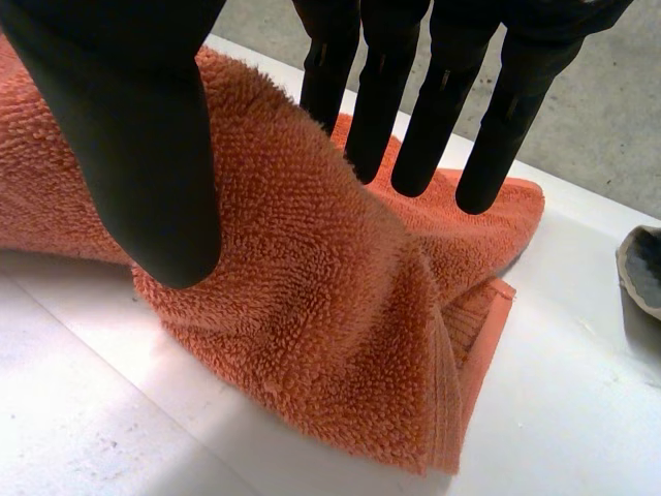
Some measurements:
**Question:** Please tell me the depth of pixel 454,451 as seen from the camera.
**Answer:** It's 12.3 centimeters away.

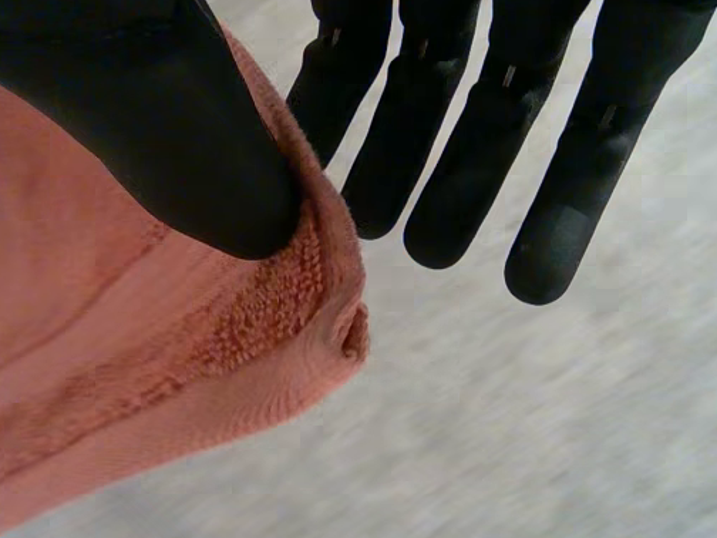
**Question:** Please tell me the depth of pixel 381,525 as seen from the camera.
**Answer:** It's 48.6 centimeters away.

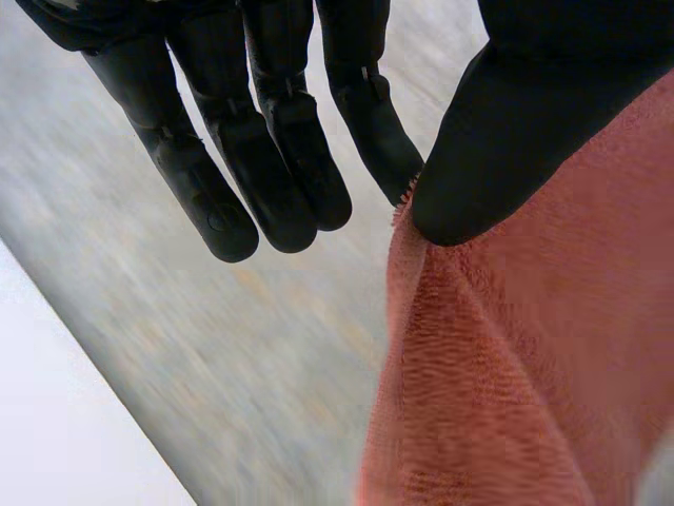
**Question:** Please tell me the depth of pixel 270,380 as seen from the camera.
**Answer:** It's 50.1 centimeters away.

